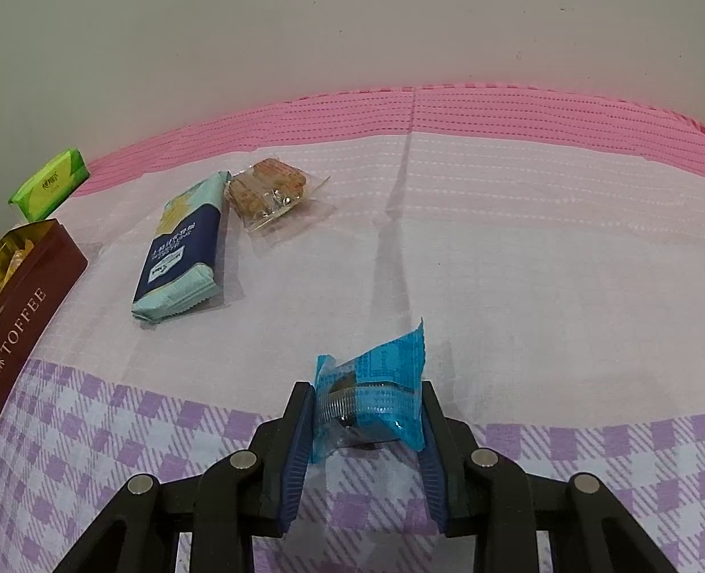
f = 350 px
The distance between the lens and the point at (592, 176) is 21 cm.
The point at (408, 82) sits 37 cm from the camera.
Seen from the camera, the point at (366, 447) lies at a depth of 11 cm.
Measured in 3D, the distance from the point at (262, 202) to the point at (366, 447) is 15 cm.
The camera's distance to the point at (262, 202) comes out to 20 cm.
